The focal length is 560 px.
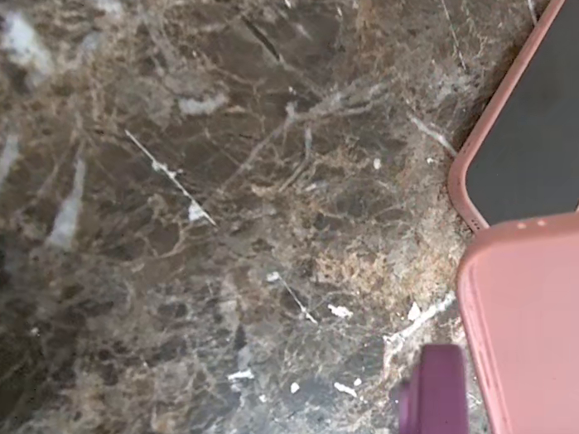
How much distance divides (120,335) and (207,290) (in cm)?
2.7

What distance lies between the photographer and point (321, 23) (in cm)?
21.5

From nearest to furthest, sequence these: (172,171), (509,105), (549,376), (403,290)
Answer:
1. (549,376)
2. (172,171)
3. (403,290)
4. (509,105)

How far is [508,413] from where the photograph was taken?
0.138 meters

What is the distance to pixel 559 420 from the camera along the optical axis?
0.132 m

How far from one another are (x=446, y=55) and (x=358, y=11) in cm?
4.8

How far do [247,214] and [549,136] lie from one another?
160mm

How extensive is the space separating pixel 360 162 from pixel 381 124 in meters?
0.019

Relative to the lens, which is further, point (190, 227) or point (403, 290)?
point (403, 290)

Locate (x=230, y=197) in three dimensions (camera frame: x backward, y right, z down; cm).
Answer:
(-19.2, -1.7, -0.5)

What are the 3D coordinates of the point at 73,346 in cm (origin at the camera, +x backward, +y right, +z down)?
(-16.7, -5.5, 3.3)

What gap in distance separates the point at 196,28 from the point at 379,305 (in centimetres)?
11.0

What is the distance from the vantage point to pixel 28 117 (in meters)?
0.170

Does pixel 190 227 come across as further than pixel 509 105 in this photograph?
No

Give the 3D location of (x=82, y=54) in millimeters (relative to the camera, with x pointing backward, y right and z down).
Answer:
(-177, -54, -42)

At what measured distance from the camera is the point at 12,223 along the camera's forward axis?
0.165 metres

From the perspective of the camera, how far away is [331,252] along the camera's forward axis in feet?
0.679

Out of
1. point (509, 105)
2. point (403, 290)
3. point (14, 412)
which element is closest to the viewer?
point (14, 412)

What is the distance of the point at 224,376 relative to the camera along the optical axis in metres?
0.184

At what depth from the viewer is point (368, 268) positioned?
8.40 inches

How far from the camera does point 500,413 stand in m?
0.139

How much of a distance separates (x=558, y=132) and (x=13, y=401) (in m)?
0.242

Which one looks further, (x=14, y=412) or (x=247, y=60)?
(x=247, y=60)
